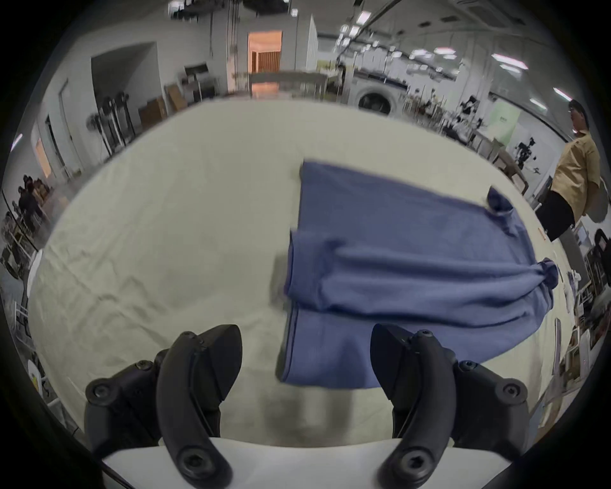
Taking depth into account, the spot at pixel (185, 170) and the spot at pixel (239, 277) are 220 mm apart.
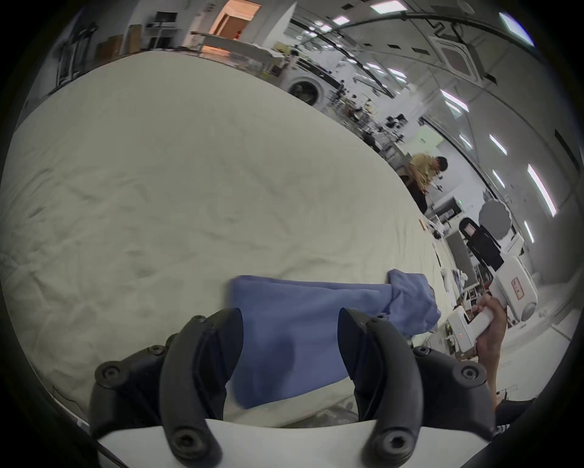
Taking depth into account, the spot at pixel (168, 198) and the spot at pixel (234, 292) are 117 mm apart.
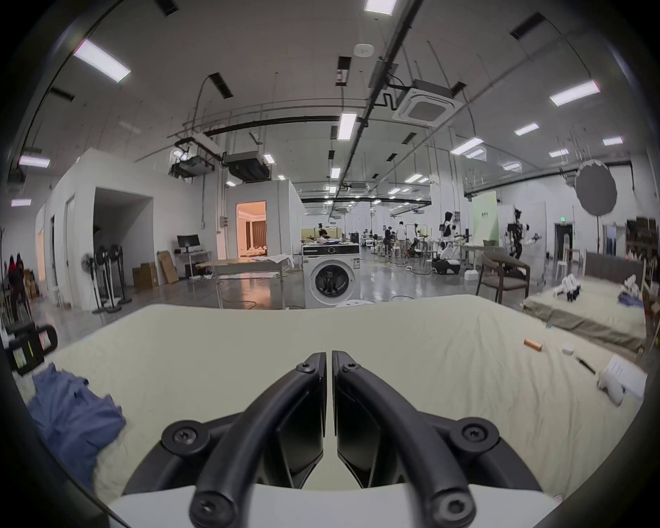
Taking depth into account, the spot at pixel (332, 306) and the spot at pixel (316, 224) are 6229 mm apart.
